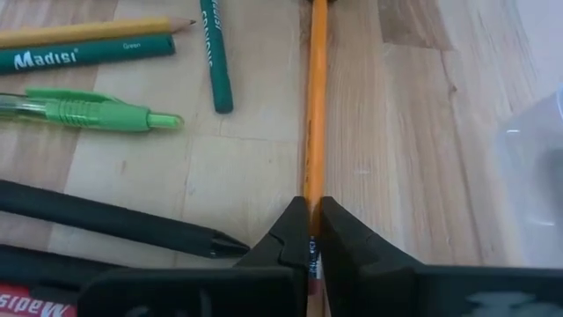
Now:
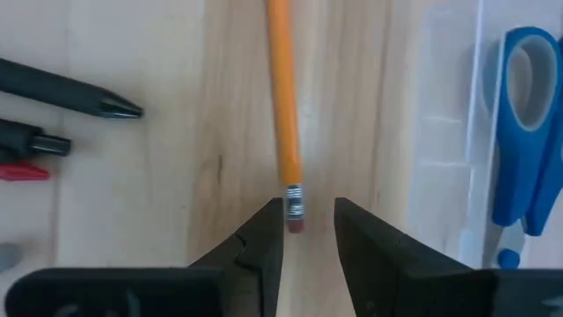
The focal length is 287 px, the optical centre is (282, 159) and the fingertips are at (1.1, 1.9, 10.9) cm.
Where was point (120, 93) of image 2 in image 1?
[227, 233]
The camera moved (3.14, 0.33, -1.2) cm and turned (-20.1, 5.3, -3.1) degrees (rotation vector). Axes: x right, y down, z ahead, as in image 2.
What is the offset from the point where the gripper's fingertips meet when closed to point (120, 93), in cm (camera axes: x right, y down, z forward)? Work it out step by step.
In image 1: (227, 233)
Lens distortion: small
With the camera's turn undone = (227, 233) rotated by (20.1, -5.3, 3.1) degrees = (199, 127)
Parallax in x = 199 - 120 = 79 px
Pixels from centre = 199 - 282 = -83 px
Depth = (focal length * move right - pixels from centre * move ahead) / parallax = (287 * 3.14 - (-83) * (-1.2)) / 79 = (901.18 - 99.6) / 79 = 801.58 / 79 = 10.1 cm
Right of the camera = (x - centre x) * depth / focal length = (120 - 282) * 10.1 / 287 = -5.7 cm
Down from the camera = (y - centre y) * depth / focal length = (93 - 159) * 10.1 / 287 = -2.3 cm
Offset = (right, down, depth) - fingertips = (-5.7, -2.3, 10.1) - (1.1, 1.9, 10.9) = (-6.8, -4.2, -0.8) cm
Would the fingertips close on that exact spot? no
